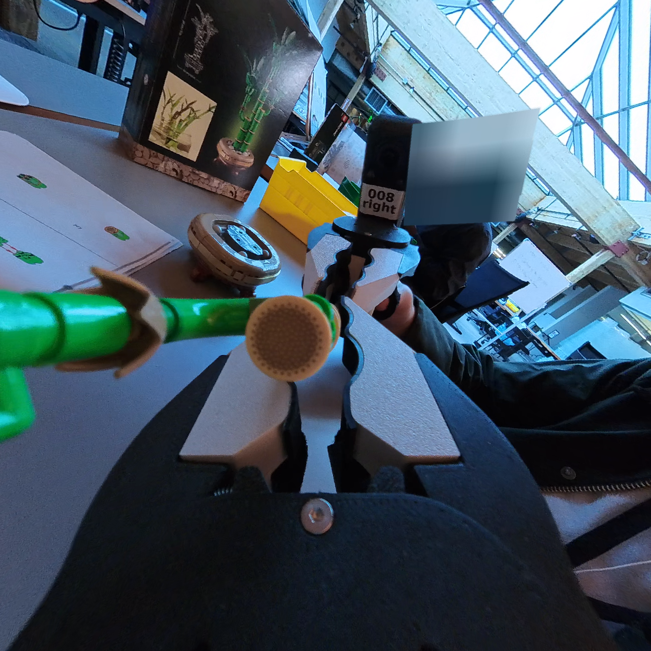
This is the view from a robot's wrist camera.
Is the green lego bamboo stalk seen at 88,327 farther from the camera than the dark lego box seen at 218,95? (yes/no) No
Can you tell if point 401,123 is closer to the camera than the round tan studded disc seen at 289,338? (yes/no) No
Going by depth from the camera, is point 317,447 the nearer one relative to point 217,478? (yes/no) No
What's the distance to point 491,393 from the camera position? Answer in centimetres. 35.8
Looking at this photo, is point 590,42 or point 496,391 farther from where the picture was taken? point 590,42
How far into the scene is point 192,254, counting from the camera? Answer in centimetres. 31.7
